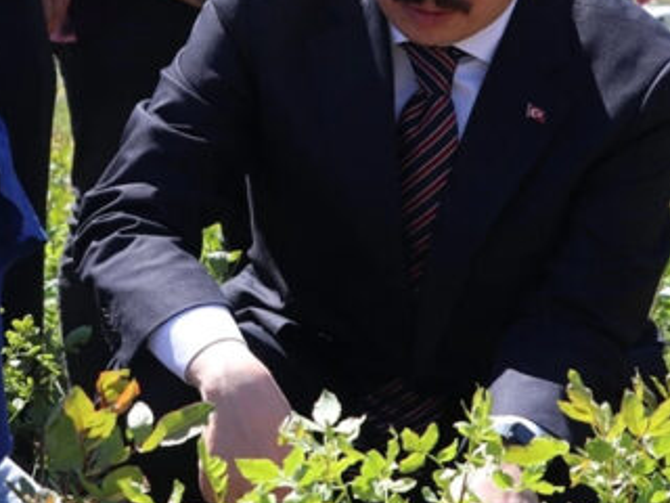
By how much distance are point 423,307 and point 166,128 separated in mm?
476

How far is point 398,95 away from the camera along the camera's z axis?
132 inches

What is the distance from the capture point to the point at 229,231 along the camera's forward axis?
3849 millimetres

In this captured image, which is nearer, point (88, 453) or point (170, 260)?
point (88, 453)

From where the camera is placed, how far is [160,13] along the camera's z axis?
4624 mm

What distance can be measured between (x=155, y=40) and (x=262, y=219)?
116 centimetres

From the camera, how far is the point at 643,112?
128 inches

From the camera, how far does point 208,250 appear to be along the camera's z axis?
4126 millimetres

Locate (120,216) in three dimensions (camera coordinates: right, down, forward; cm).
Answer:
(-32, -5, 322)

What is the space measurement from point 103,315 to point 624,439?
1271mm

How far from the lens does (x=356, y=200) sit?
3307 millimetres

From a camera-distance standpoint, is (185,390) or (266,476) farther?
(185,390)

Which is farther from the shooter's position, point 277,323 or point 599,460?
point 277,323

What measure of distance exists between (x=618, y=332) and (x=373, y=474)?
98cm

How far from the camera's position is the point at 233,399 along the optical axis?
9.47 feet

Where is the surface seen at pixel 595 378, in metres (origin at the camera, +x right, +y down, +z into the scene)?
(0.37, 0.18, 3.14)

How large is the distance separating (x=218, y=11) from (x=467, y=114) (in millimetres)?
424

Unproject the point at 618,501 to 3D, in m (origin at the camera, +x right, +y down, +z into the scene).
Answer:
(0.30, 0.26, 2.32)

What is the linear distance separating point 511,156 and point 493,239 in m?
0.13

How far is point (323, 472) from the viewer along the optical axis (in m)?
2.27

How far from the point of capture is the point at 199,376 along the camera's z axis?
296 cm
